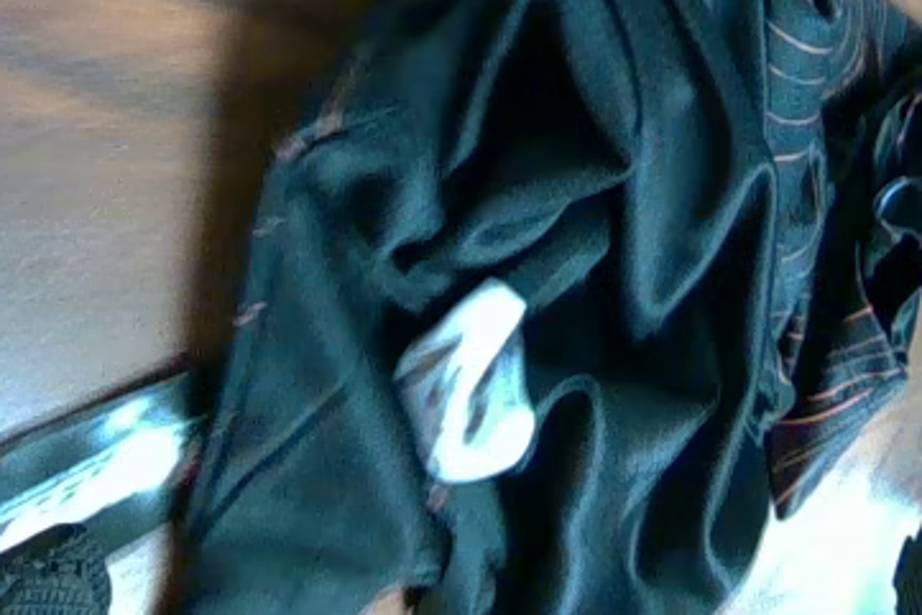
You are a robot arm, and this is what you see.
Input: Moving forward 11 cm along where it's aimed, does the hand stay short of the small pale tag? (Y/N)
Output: N.
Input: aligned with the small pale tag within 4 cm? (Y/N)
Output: Y.
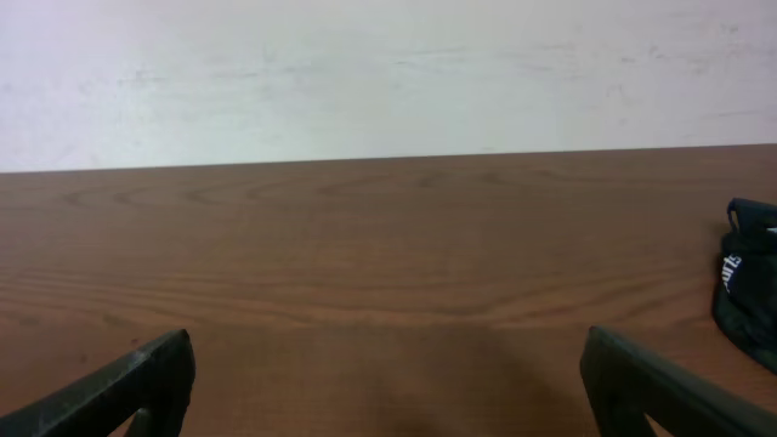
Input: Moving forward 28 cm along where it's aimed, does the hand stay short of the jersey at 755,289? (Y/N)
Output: N.
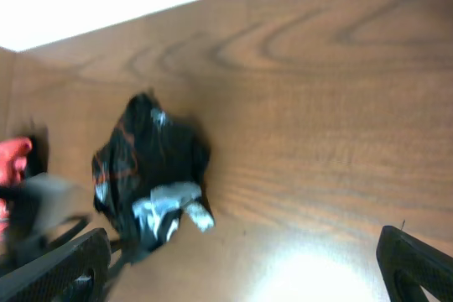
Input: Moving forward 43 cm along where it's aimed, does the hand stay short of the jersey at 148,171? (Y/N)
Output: N.
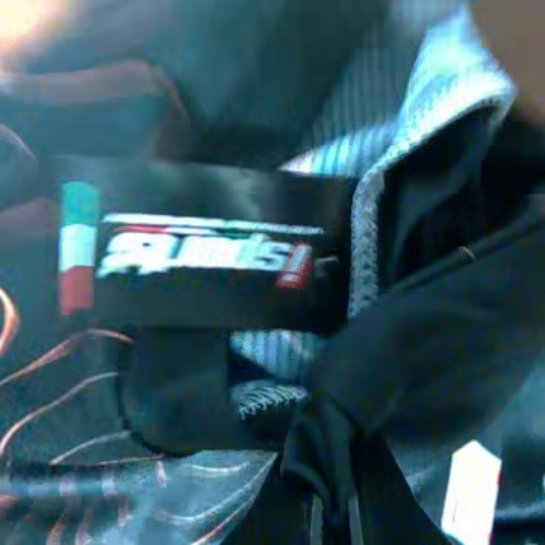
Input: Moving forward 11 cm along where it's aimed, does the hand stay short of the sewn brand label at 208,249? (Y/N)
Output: N.
